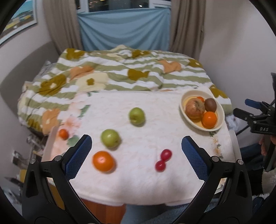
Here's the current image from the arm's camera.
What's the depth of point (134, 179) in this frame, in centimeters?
22.8
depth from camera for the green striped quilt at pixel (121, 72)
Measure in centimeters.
81.7
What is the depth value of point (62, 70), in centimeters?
86.9
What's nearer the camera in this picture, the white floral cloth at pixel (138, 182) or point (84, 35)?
white floral cloth at pixel (138, 182)
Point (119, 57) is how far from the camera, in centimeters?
102.1
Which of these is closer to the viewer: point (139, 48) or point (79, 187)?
point (79, 187)
